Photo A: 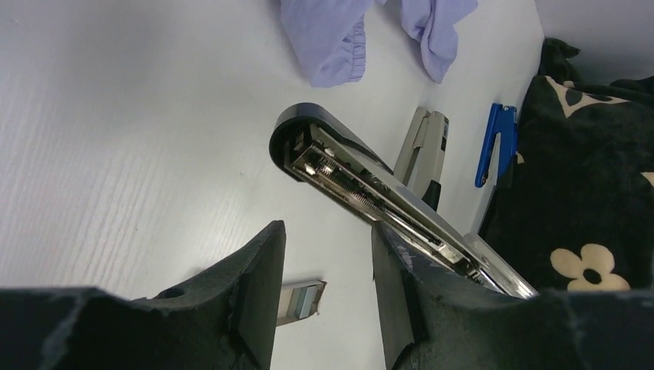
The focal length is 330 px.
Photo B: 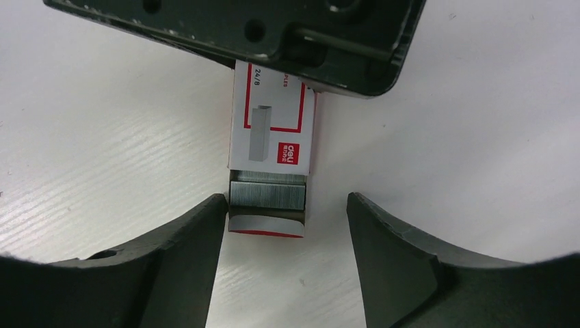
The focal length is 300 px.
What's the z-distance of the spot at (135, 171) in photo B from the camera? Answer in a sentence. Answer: In camera coordinates, the spot at (135, 171) in photo B has a depth of 15.3 centimetres.
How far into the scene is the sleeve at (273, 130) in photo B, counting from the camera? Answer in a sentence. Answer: Relative to the camera, the sleeve at (273, 130) in photo B sits at a depth of 13.8 centimetres.
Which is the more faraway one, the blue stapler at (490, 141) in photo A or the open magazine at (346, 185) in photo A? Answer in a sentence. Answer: Comparing the open magazine at (346, 185) in photo A and the blue stapler at (490, 141) in photo A, the more distant object is the blue stapler.
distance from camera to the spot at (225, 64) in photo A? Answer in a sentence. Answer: Measured from the camera, the spot at (225, 64) in photo A is 22.6 centimetres away.
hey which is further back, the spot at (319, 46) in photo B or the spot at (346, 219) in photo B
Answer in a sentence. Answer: Between the spot at (319, 46) in photo B and the spot at (346, 219) in photo B, the object deeper in the scene is the spot at (346, 219) in photo B.
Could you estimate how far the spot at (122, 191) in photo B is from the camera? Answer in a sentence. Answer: The scene depth at the spot at (122, 191) in photo B is 15.4 centimetres.
